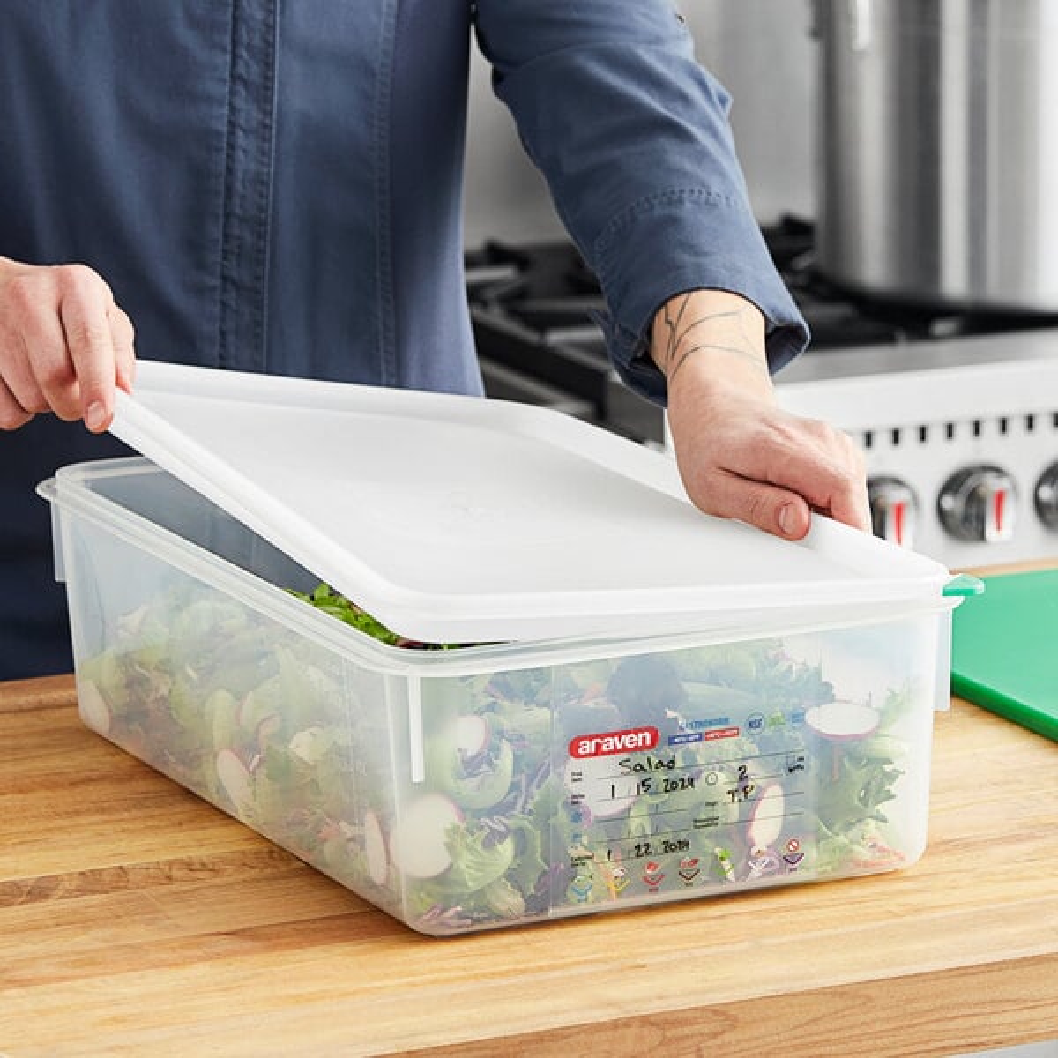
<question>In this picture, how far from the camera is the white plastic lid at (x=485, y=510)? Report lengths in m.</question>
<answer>about 1.94 metres</answer>
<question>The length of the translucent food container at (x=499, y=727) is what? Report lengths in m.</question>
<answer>about 0.47 metres</answer>
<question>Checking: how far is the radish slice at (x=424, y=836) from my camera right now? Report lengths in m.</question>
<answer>about 1.74 metres</answer>
